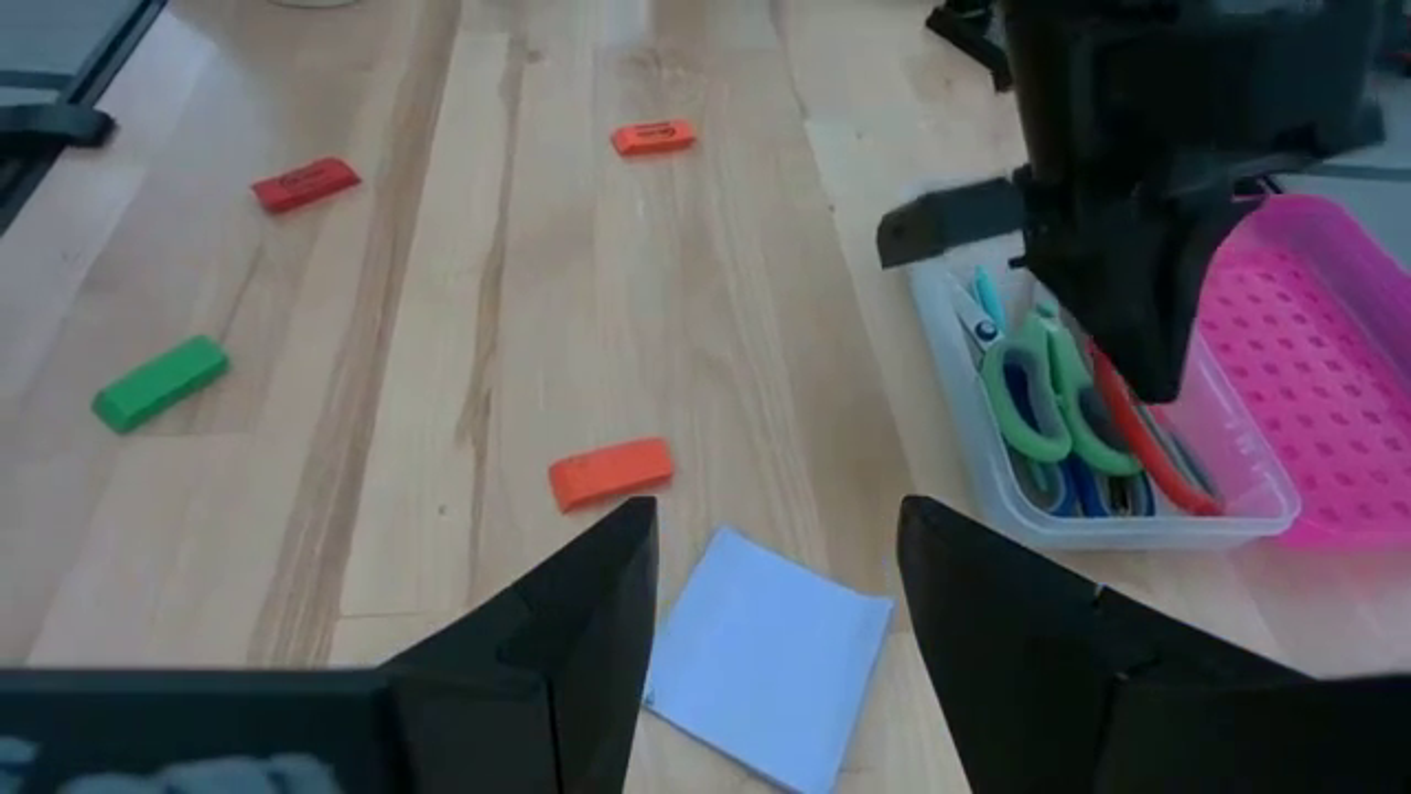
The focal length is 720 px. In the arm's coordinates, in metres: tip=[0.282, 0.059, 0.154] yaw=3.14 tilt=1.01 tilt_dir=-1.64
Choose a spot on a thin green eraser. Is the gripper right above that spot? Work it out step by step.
Thin green eraser: pixel (179, 373)
Going straight down, the gripper lands at: (691, 750)
Offset right in the picture: about -0.219 m
Offset up in the picture: about 0.138 m
Picture right, in the arm's axes = (cos(yaw), sin(yaw)) = (cos(3.14), sin(3.14)) = (-1.000, 0.002)
Picture up, in the arm's axes = (-sin(yaw), cos(yaw)) = (-0.002, -1.000)
Move = offset right * picture right + offset up * picture up = -0.219 * (-1.000, 0.002) + 0.138 * (-0.002, -1.000) = (0.219, -0.138) m
Goal = tip + move = (0.282, 0.059) + (0.219, -0.138) = (0.501, -0.079) m
Length of the move = sqrt(0.219^2 + (-0.138)^2) = 0.259 m
Lined up (within 0.02 m)? 0.259 >= 0.02, so no
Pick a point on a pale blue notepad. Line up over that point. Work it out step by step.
Pale blue notepad: pixel (772, 636)
Going straight down, the gripper lands at: (691, 750)
Offset right in the picture: about 0.030 m
Offset up in the picture: about 0.039 m
Picture right, in the arm's axes = (cos(yaw), sin(yaw)) = (cos(3.14), sin(3.14)) = (-1.000, 0.002)
Picture up, in the arm's axes = (-sin(yaw), cos(yaw)) = (-0.002, -1.000)
Move = offset right * picture right + offset up * picture up = 0.030 * (-1.000, 0.002) + 0.039 * (-0.002, -1.000) = (-0.030, -0.039) m
Goal = tip + move = (0.282, 0.059) + (-0.030, -0.039) = (0.252, 0.020) m
Length of the move = sqrt((-0.030)^2 + (-0.039)^2) = 0.049 m
Lined up before moving (within 0.02 m)? 0.049 >= 0.02, so no
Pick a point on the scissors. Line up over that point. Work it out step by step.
Scissors: pixel (1169, 459)
Going straight down, the gripper lands at: (691, 750)
Offset right in the picture: about 0.193 m
Offset up in the picture: about 0.105 m
Picture right, in the arm's axes = (cos(yaw), sin(yaw)) = (cos(3.14), sin(3.14)) = (-1.000, 0.002)
Picture up, in the arm's axes = (-sin(yaw), cos(yaw)) = (-0.002, -1.000)
Move = offset right * picture right + offset up * picture up = 0.193 * (-1.000, 0.002) + 0.105 * (-0.002, -1.000) = (-0.193, -0.105) m
Goal = tip + move = (0.282, 0.059) + (-0.193, -0.105) = (0.089, -0.046) m
Length of the move = sqrt((-0.193)^2 + (-0.105)^2) = 0.220 m
Lined up before moving (within 0.02 m)? 0.220 >= 0.02, so no
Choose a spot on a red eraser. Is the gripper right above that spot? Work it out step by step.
Red eraser: pixel (287, 190)
Going straight down, the gripper lands at: (691, 750)
Offset right in the picture: about -0.216 m
Offset up in the picture: about 0.259 m
Picture right, in the arm's axes = (cos(yaw), sin(yaw)) = (cos(3.14), sin(3.14)) = (-1.000, 0.002)
Picture up, in the arm's axes = (-sin(yaw), cos(yaw)) = (-0.002, -1.000)
Move = offset right * picture right + offset up * picture up = -0.216 * (-1.000, 0.002) + 0.259 * (-0.002, -1.000) = (0.215, -0.259) m
Goal = tip + move = (0.282, 0.059) + (0.215, -0.259) = (0.497, -0.200) m
Length of the move = sqrt(0.215^2 + (-0.259)^2) = 0.337 m
Lined up (within 0.02 m)? 0.337 >= 0.02, so no
